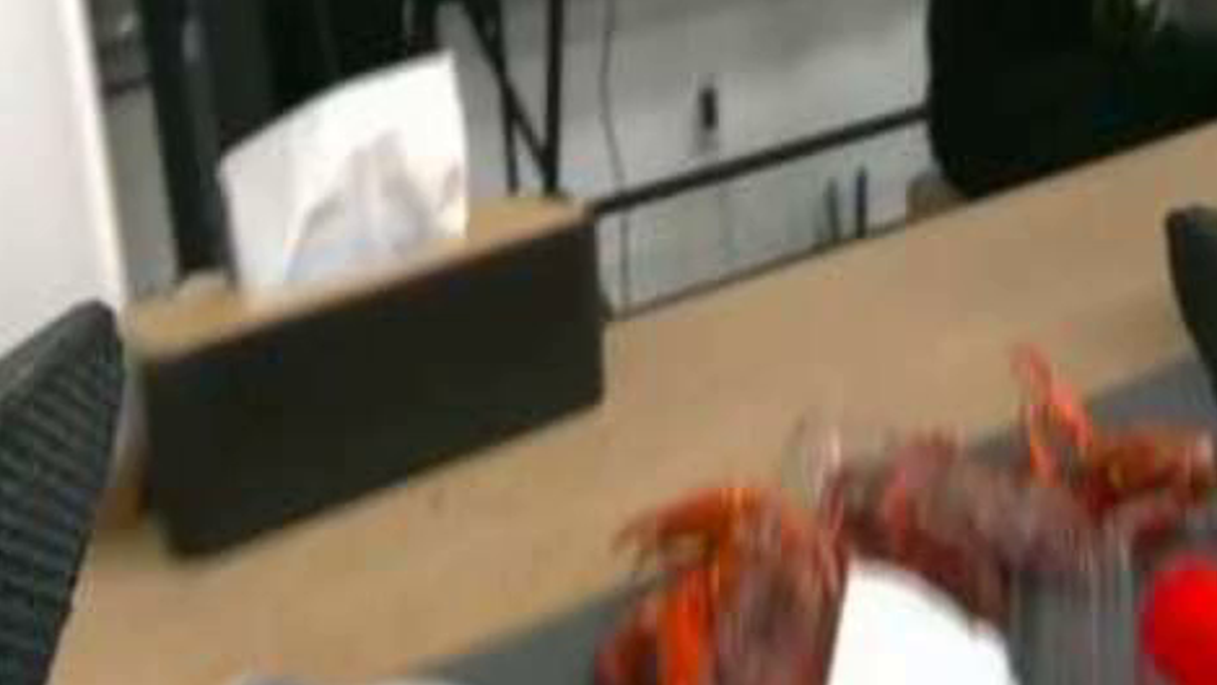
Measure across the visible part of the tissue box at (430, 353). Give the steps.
Real size: about 22.3 cm
Edge pixels: (143, 437), (599, 305)
Apparent size = sqrt((599 - 143)^2 + (437 - 305)^2) = 475 px
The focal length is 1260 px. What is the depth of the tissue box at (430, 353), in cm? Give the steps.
Distance from the camera = focal length * real size / apparent size = 1260 * 22.3 / 475 = 59.2 cm
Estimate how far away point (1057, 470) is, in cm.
46.3
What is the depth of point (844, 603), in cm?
38.4
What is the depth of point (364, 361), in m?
0.587
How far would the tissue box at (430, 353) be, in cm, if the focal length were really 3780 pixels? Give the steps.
Distance from the camera = focal length * real size / apparent size = 3780 * 22.3 / 475 = 177.5 cm
